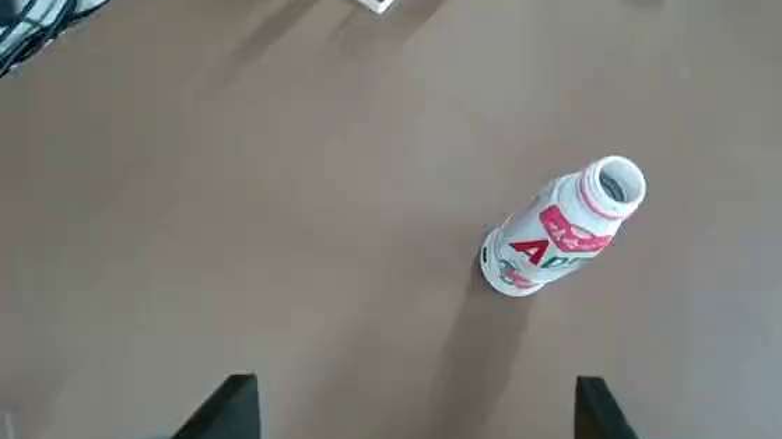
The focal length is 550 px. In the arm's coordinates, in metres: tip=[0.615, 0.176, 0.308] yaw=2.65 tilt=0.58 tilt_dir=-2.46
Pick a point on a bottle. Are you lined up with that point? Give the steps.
Bottle: pixel (561, 231)
Going straight down, the gripper lands at: (352, 419)
Offset right in the image ≈ 0.125 m
Offset up in the image ≈ 0.117 m
Image right, in the arm's axes = (cos(yaw), sin(yaw)) = (cos(2.65), sin(2.65)) = (-0.882, 0.472)
Image up, in the arm's axes = (-sin(yaw), cos(yaw)) = (-0.472, -0.882)
Move = offset right · image right + offset up · image up = 0.125 · (-0.882, 0.472) + 0.117 · (-0.472, -0.882) = (-0.165, -0.044) m
Target = tip + move = (0.615, 0.176) + (-0.165, -0.044) = (0.450, 0.132) m
Length of the move = √((-0.165)² + (-0.044)²) = 0.171 m
Lined up (within 0.02 m)? 0.171 ≥ 0.02, so no
